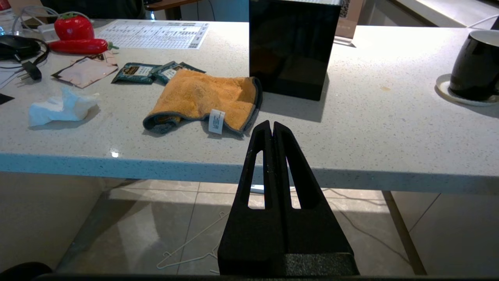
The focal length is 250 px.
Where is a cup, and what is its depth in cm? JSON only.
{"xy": [473, 64], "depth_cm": 41.6}
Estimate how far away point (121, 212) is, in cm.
124.9
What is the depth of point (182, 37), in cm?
65.5
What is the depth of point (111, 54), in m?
0.53
